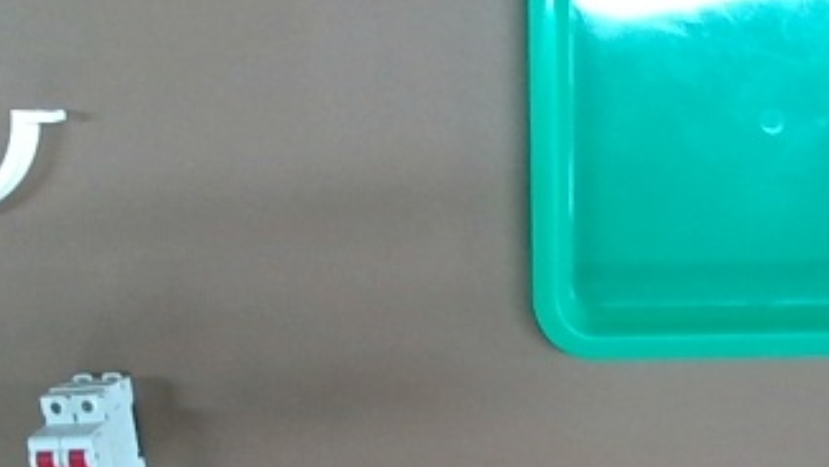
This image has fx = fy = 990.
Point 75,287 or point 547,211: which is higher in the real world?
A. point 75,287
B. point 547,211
B.
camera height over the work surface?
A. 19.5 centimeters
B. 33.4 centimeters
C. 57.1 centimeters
C.
